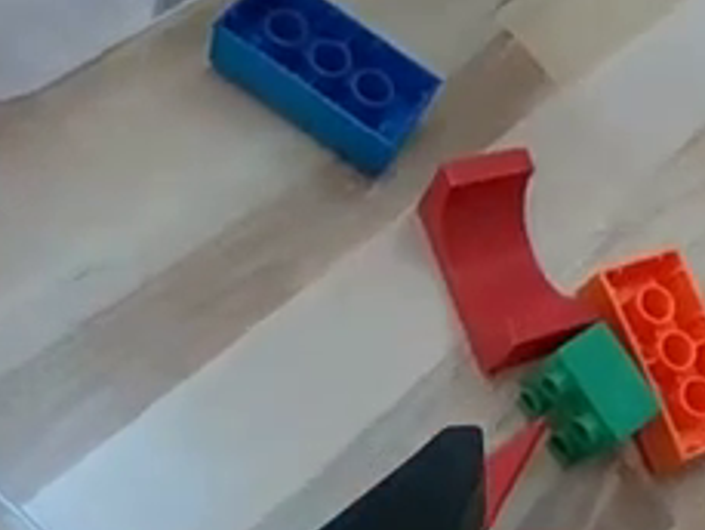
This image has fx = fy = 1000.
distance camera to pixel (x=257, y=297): 0.31 meters
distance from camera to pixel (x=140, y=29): 0.33 meters
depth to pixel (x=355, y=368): 0.30 meters
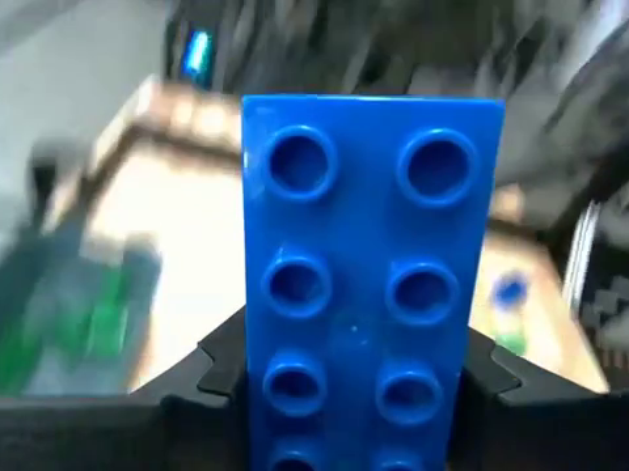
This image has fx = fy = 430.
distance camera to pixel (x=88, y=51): 2.58 meters
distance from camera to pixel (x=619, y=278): 0.80 meters
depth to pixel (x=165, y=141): 0.68 meters
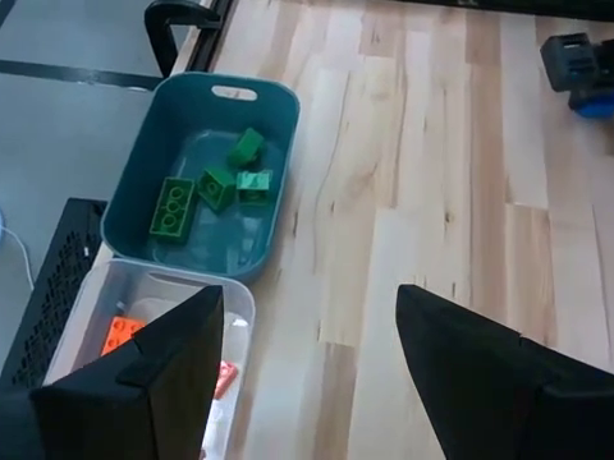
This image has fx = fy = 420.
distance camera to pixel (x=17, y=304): 1.22 meters
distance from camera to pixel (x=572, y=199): 0.46 meters
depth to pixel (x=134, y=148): 0.37 meters
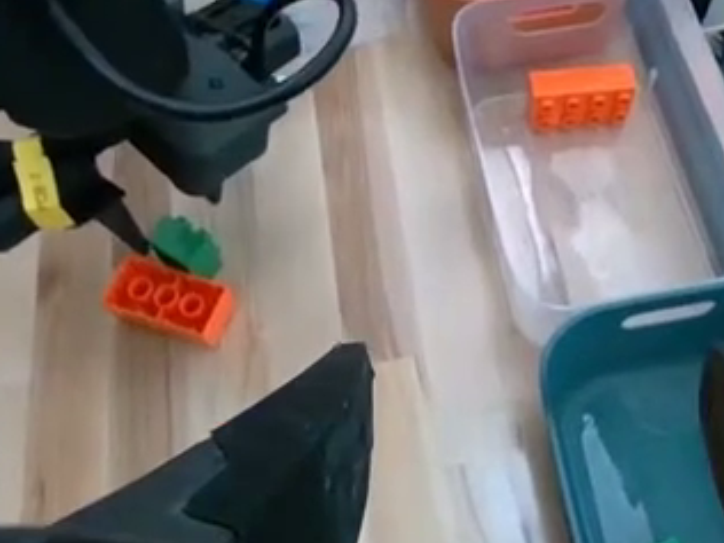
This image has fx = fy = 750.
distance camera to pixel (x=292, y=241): 0.46 meters
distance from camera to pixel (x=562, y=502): 0.38 meters
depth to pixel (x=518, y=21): 0.44 meters
